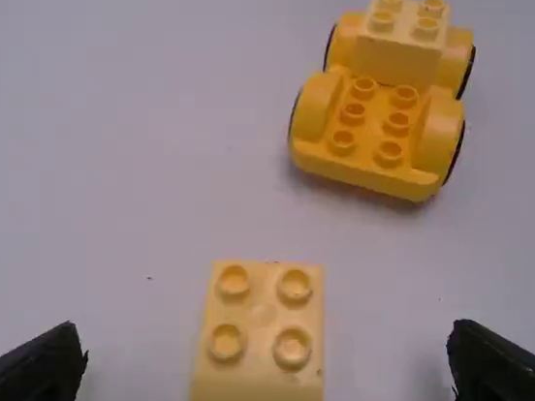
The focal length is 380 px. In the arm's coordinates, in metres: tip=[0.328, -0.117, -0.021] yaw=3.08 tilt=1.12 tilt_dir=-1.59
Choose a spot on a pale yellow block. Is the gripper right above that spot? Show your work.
Pale yellow block: at (401, 42)
Spot straight below the gripper: (267, 342)
Gap right in the image ≈ 0.052 m
Gap up in the image ≈ 0.102 m
Image right, in the arm's axes = (cos(yaw), sin(yaw)) = (cos(3.08), sin(3.08)) = (-0.998, 0.062)
Image up, in the arm's axes = (-sin(yaw), cos(yaw)) = (-0.062, -0.998)
Move = gap right × image right + gap up × image up = 0.052 × (-0.998, 0.062) + 0.102 × (-0.062, -0.998) = (-0.058, -0.099) m
Target = tip + move = (0.328, -0.117) + (-0.058, -0.099) = (0.270, -0.216) m
Distance to move = √((-0.058)² + (-0.099)²) = 0.115 m
Lined up (within 0.02 m)? 0.115 ≥ 0.02, so no
